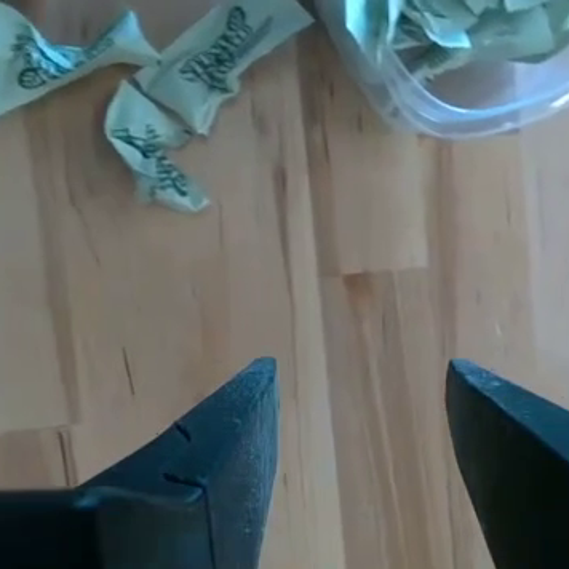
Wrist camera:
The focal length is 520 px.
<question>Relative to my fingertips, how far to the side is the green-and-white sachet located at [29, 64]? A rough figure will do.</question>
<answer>10 centimeters to the left</answer>
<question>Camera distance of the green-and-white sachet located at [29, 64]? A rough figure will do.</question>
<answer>17 centimeters</answer>
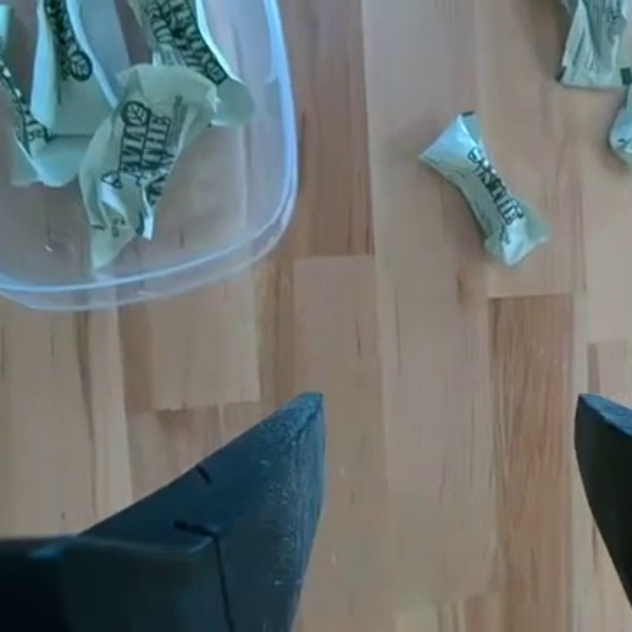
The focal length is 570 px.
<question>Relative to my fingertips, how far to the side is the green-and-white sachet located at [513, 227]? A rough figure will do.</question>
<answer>3 centimeters to the right</answer>
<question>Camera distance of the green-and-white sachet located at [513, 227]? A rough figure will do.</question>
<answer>21 centimeters</answer>
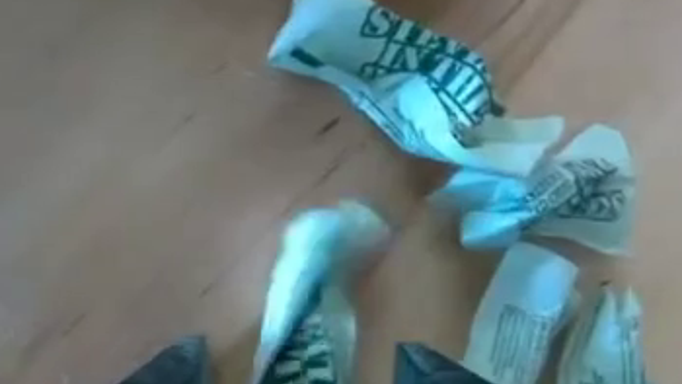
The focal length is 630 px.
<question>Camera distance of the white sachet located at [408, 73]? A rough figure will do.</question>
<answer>11 centimeters</answer>
